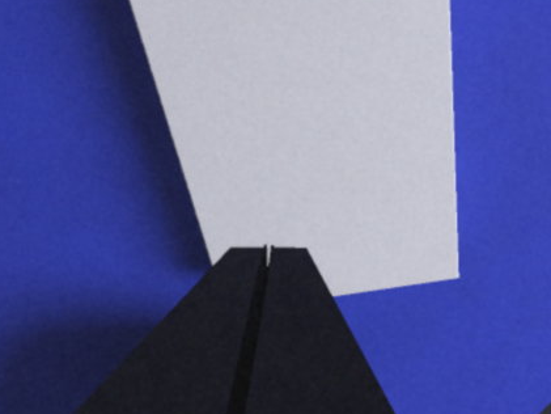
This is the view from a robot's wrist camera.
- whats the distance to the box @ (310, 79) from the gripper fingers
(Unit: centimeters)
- around 13.3 centimeters
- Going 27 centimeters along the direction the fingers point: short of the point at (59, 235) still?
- nope
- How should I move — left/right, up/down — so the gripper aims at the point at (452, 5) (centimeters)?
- 7.3 centimeters right and 1.8 centimeters up
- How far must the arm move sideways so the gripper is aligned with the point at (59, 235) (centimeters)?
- 13.2 centimeters left
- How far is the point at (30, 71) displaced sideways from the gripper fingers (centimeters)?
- 12.4 centimeters left
